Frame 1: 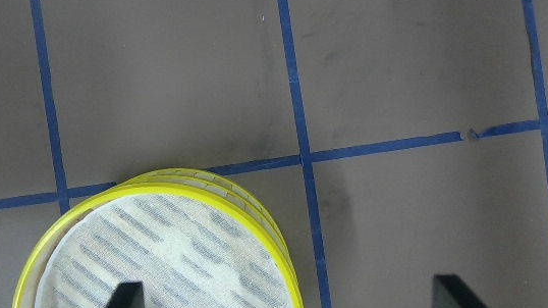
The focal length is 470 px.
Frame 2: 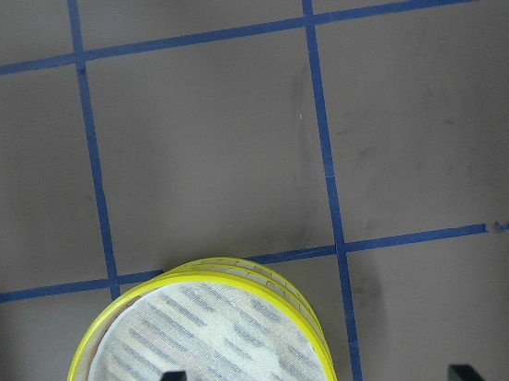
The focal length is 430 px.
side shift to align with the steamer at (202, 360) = 8 cm left.
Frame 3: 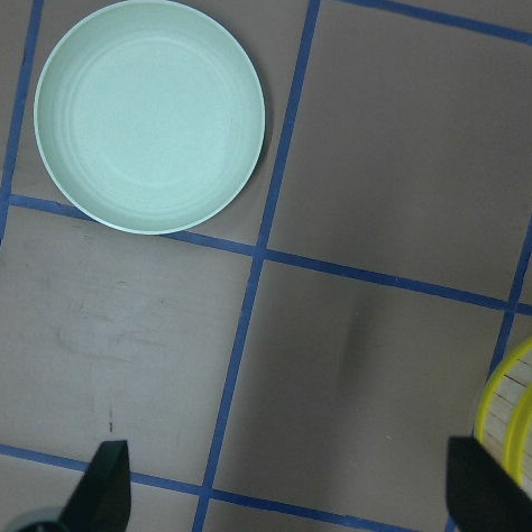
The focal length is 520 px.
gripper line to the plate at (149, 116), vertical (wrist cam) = 16 cm up.
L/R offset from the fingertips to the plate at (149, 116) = 10 cm left.
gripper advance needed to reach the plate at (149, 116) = 33 cm.
